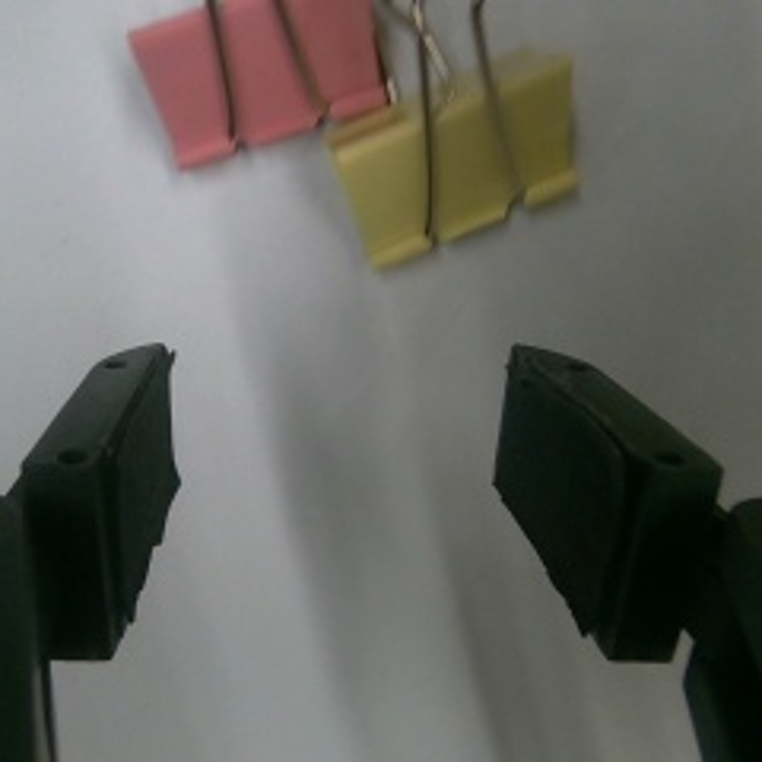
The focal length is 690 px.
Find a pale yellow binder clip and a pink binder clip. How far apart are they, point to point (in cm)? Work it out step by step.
Pale yellow binder clip: at (433, 182), depth ~ 12.3 cm
Pink binder clip: at (325, 36), depth ~ 11.9 cm
Offset in the image plane ~ 3.1 cm
Depth offset = 12.3 - 11.9 = 0.4 cm
Total distance = sqrt(offset in the image plane**2 + depth offset**2) = sqrt(3.1**2 + 0.4**2) = 3.1 cm
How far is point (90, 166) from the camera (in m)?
0.140
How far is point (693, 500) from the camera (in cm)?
7.0
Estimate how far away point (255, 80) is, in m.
0.123
